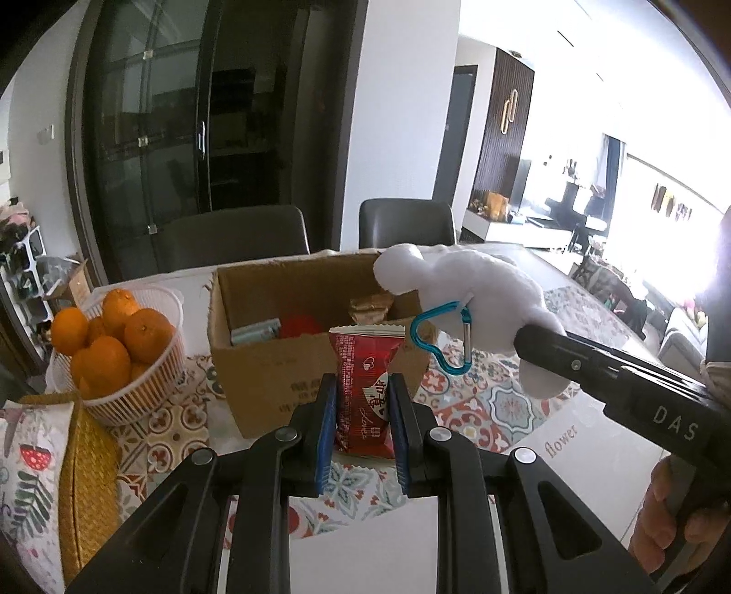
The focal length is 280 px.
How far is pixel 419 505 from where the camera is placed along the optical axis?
25.1 cm

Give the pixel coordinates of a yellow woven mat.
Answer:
(87,479)

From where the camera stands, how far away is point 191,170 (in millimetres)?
1119

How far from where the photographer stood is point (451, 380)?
0.41m

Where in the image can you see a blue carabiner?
[441, 338]

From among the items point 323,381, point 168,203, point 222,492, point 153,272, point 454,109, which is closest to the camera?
point 222,492

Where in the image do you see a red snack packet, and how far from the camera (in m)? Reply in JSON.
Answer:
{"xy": [365, 389], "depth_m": 0.111}

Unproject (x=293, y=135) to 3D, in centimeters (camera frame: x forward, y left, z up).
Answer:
(134.2, 38.8, 99.4)

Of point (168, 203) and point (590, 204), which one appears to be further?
point (590, 204)

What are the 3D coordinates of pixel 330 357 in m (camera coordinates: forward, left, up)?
(0.252, 0.029, -0.043)

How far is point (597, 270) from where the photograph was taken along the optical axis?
832 millimetres

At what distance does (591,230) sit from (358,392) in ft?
14.93

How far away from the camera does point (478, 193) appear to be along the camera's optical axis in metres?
2.68

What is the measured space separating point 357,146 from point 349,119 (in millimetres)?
155

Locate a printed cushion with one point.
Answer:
(27,470)

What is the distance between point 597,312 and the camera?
25.48 inches

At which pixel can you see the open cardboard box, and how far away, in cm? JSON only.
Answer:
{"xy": [256, 365], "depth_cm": 22.5}

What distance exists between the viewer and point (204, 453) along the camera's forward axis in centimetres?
6.6

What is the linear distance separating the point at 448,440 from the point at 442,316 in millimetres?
86

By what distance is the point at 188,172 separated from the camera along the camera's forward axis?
3.672 feet

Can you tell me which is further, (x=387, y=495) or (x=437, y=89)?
(x=437, y=89)

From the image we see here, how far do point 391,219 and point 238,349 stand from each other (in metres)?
0.71

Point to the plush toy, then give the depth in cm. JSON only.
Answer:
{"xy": [470, 287], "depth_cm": 13.8}
